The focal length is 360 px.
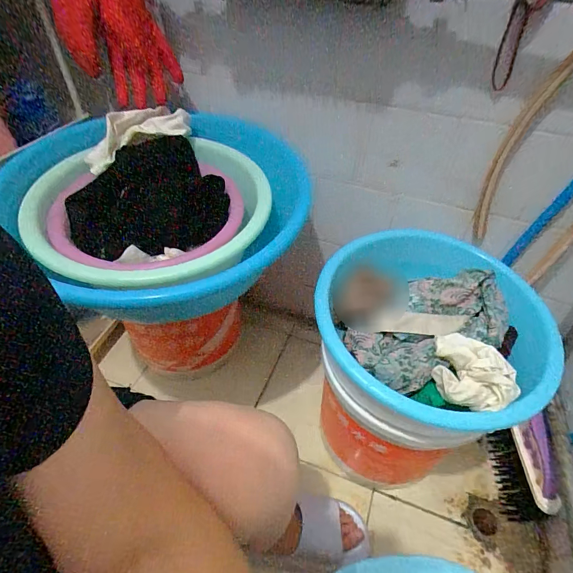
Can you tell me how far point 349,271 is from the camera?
1.925 feet

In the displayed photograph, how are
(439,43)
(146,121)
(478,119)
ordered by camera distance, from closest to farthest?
(439,43)
(478,119)
(146,121)

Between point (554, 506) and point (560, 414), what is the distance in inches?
6.15

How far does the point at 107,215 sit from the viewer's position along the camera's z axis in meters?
0.57

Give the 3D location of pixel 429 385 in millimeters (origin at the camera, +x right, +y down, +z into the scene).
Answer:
(189, 131, 479)

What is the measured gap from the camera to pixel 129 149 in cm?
59.5

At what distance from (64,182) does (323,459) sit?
71.4 cm

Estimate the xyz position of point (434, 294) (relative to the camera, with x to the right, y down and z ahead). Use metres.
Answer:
(0.215, 0.011, 0.525)

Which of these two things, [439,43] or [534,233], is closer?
[439,43]

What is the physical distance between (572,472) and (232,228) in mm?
700

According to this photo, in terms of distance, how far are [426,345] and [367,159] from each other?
0.34 m

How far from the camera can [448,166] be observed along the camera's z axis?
2.055ft

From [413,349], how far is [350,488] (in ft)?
1.32

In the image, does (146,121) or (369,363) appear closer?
(369,363)

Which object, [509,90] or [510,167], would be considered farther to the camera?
[510,167]

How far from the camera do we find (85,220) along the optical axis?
1.811ft

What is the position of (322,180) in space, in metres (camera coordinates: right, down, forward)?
(0.068, -0.202, 0.696)

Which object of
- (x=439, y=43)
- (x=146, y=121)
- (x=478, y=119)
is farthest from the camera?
(x=146, y=121)

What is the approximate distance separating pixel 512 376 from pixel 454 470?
0.43 m

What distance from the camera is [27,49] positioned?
2.060ft

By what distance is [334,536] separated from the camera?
0.62 m

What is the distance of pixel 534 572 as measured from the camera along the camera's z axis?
0.64 meters

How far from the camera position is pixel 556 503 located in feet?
2.08
